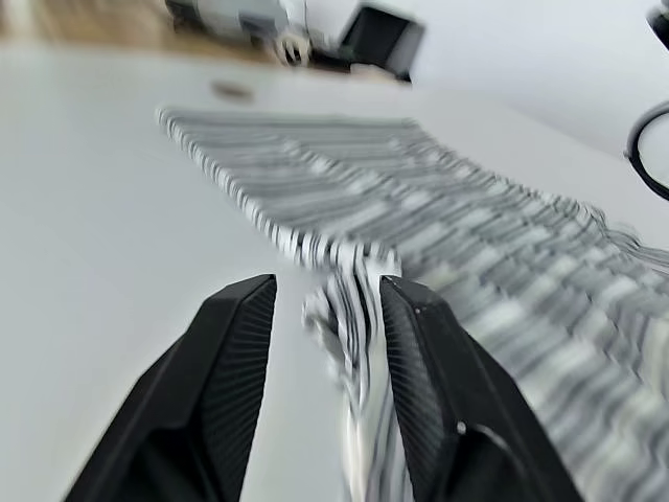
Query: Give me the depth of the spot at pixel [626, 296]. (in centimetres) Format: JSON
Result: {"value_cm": 26.7}
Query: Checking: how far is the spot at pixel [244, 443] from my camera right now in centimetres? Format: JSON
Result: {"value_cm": 7.0}
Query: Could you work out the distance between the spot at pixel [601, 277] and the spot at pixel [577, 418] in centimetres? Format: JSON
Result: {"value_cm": 17.2}
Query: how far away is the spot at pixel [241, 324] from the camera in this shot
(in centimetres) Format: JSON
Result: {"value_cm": 7.0}
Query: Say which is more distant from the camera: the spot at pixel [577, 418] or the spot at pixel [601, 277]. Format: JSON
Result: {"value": "spot at pixel [601, 277]"}
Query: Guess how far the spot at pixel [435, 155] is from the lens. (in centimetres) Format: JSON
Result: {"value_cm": 43.4}
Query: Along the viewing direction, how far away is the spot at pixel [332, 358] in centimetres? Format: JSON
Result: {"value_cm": 15.0}
